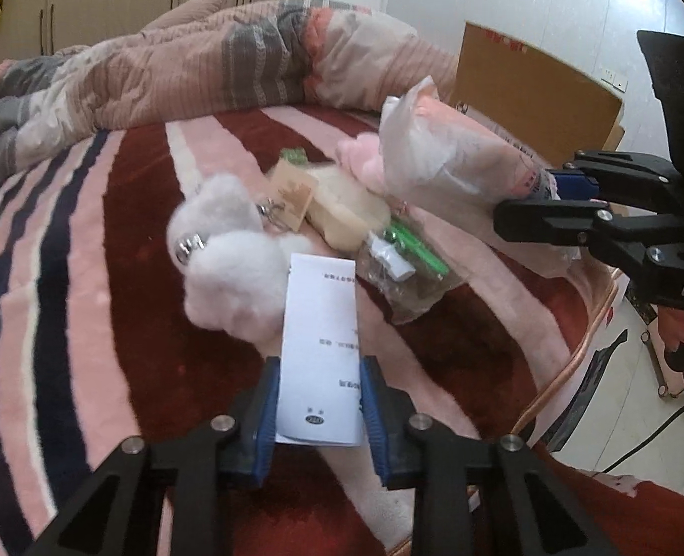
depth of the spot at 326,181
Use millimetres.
approx. 219 millimetres
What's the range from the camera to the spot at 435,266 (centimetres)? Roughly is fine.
approx. 20 centimetres
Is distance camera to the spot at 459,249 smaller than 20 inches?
yes
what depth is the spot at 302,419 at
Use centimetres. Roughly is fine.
approx. 10 centimetres
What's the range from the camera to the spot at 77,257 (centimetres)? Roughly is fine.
approx. 17 centimetres
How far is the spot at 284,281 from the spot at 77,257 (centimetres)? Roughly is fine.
approx. 17 centimetres
